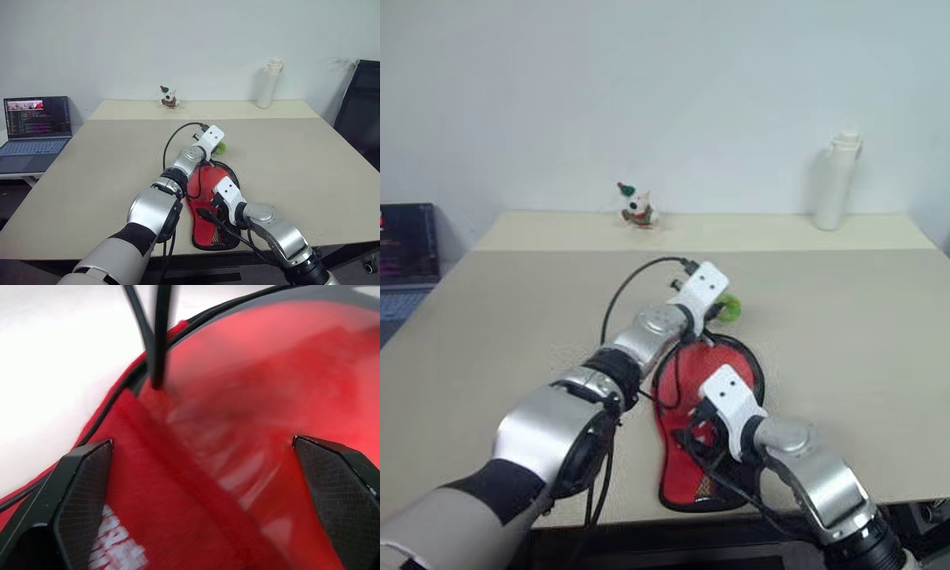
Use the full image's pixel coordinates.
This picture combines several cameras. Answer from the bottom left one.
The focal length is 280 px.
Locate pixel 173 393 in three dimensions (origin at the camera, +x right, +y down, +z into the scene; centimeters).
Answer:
(-0.7, -1.4, 11.2)

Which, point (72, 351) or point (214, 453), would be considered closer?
point (214, 453)

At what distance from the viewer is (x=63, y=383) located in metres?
0.135

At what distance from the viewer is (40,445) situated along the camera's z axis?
11.5 cm

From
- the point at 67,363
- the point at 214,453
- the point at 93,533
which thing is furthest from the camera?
the point at 67,363

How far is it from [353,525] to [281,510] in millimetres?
26

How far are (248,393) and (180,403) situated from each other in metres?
0.028

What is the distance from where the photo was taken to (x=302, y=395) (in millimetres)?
117

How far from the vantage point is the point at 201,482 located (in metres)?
0.097

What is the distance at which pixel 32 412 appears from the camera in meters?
0.125

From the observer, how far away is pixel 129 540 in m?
0.086

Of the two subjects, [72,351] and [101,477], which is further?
[72,351]

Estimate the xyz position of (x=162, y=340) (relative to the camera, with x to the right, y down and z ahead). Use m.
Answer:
(-0.010, -0.032, 0.100)

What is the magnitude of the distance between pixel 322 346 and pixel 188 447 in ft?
0.257

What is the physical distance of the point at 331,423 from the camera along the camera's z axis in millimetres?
112

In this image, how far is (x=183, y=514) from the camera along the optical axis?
0.091 m

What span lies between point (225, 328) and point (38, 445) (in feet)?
0.329
